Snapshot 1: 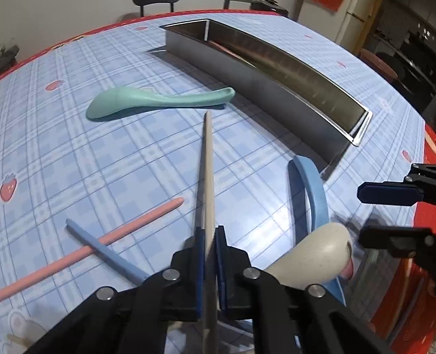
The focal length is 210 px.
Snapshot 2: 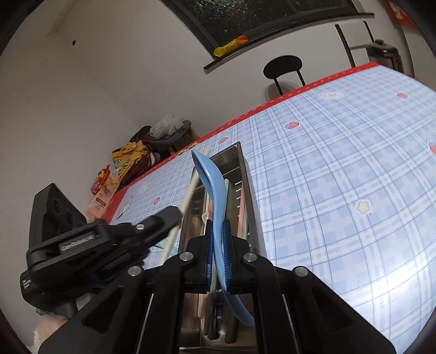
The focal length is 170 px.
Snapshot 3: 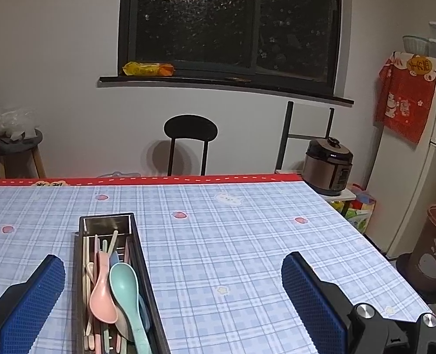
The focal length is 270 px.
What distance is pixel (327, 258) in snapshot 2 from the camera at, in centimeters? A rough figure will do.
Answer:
about 11 centimeters
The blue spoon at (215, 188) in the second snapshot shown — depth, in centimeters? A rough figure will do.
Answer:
about 12 centimeters
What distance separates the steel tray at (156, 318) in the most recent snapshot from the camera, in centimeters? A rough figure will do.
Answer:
about 27 centimeters
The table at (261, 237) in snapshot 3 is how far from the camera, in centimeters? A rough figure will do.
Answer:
about 51 centimeters
